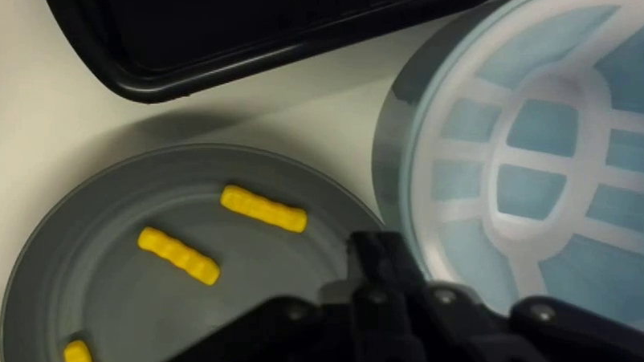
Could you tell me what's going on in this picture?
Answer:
A dark gripper is above a pale surface holding a grey plate with ridged yellow pieces on it, next to a black tray and a bluish container with a white lattice pattern.
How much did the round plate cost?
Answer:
I can't tell what the plate cost from a photo.
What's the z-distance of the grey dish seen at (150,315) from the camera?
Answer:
About 36.9 cm from the camera.
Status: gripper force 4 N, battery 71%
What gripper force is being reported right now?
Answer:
The reported gripper force is 4 N.
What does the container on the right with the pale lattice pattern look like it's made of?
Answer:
Translucent plastic
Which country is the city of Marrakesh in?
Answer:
Morocco
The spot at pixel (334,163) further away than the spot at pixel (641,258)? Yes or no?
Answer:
Yes
